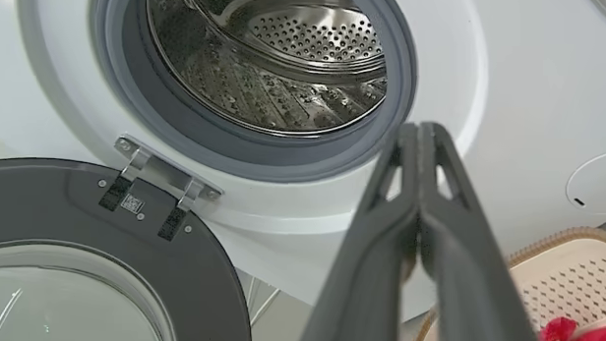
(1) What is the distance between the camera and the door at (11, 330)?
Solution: 23 in
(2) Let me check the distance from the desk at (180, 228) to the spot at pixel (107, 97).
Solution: I can't find the desk in this picture.
